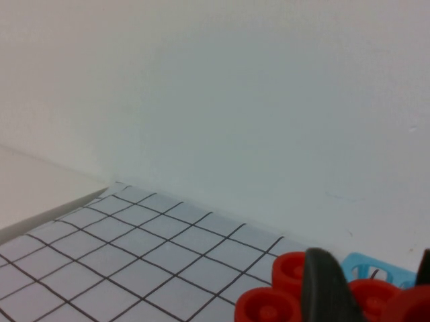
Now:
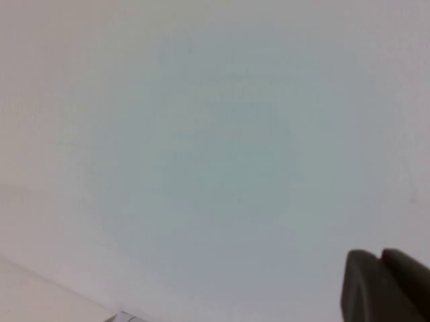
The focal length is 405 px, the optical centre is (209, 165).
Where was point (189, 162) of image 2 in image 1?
out of view
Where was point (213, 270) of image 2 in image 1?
[230, 111]
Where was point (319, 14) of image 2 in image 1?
out of view
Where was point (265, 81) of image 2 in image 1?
out of view
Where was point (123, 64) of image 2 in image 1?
out of view
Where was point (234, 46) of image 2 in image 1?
out of view
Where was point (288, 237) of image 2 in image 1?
[335, 45]
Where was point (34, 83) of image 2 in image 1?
out of view
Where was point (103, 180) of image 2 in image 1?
[91, 12]
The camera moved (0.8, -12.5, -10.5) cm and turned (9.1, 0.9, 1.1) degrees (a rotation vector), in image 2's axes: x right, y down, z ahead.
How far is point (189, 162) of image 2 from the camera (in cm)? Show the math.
Match in image 1: out of view, so can't triangulate
Depth ≈ 50.8 cm
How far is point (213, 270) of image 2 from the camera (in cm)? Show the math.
Match in image 1: (230, 111)
Lens distortion: small
Without the rotation = (230, 111) rotated by (-9.1, -0.9, -1.1) degrees = (223, 175)
Shift in y = 175 − 270 = -95 px
Pixels from centre = 175 − 165 = 10 px
Depth = (focal length × move down − pixels from centre × move ahead) / shift = (405 × (-12.5) − 10 × (-10.5)) / (-95) = (-5062.5 − (-105)) / (-95) = -4957.5 / (-95) = 52.2 cm
